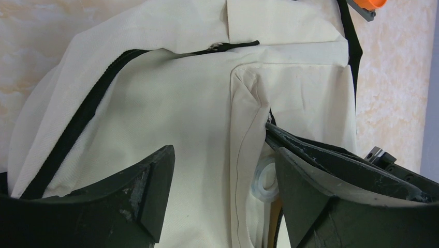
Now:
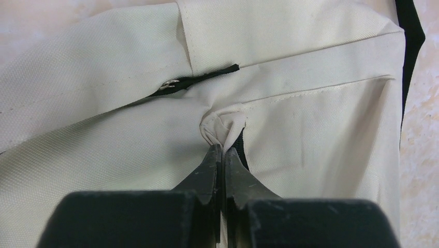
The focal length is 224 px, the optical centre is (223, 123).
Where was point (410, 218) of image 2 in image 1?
hidden
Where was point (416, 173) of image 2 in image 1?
hidden
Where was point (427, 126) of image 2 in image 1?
[367, 129]
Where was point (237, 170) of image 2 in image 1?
on the gripper
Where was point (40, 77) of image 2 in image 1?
out of view
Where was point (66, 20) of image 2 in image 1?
out of view
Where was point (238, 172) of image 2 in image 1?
on the gripper
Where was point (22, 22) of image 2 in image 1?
out of view
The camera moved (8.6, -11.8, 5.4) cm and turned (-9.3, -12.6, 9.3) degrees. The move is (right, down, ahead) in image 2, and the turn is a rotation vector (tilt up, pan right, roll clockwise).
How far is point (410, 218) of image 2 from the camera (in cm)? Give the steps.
Match in image 1: hidden, so can't triangulate
Depth ≈ 34.8 cm
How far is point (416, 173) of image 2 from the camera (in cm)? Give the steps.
Match in image 1: hidden, so can't triangulate
Depth ≈ 33.6 cm
